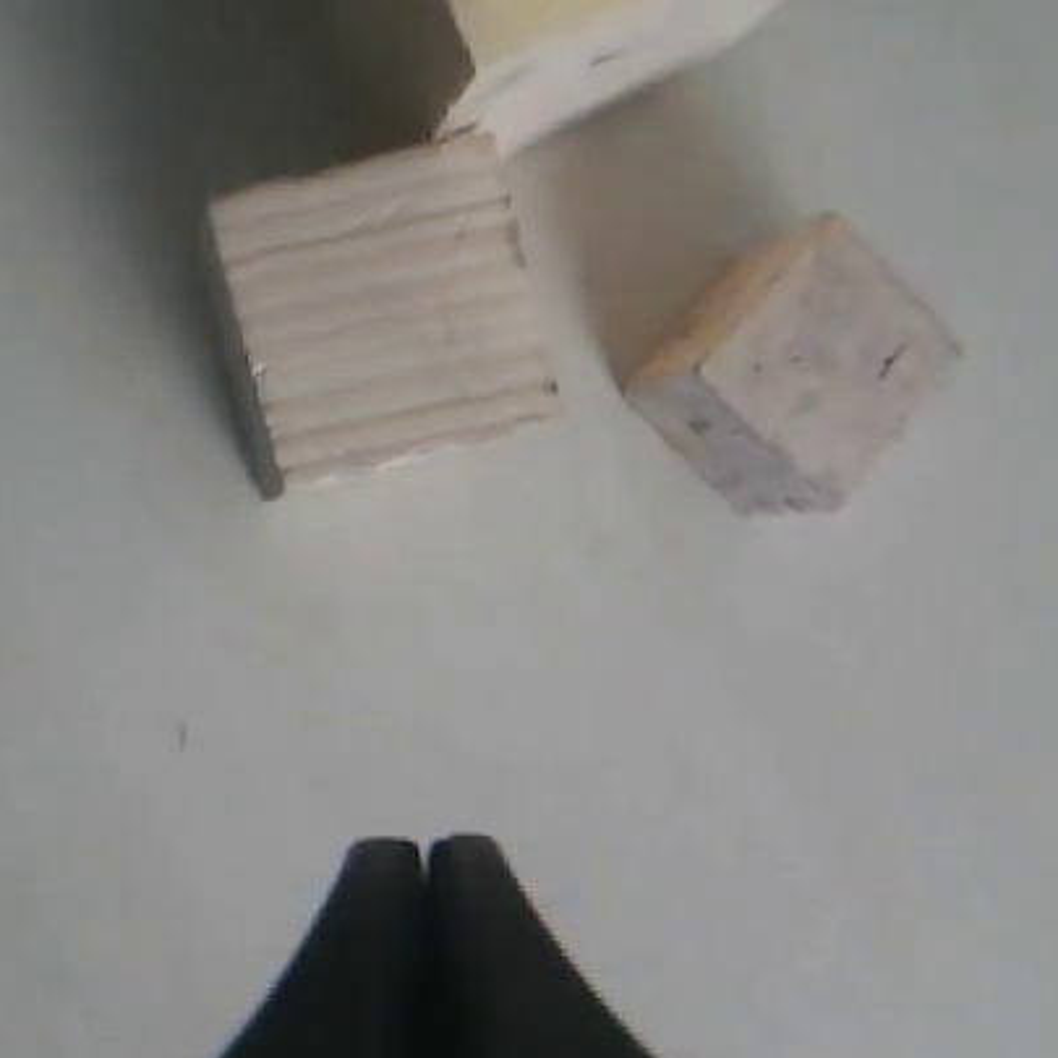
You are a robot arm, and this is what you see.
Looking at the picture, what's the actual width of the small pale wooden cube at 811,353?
About 5.4 centimeters.
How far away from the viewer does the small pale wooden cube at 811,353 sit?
About 23.9 centimeters.
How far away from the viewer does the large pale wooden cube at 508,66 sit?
About 19.0 centimeters.
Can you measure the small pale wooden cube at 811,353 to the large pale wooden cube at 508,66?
About 8.4 centimeters.
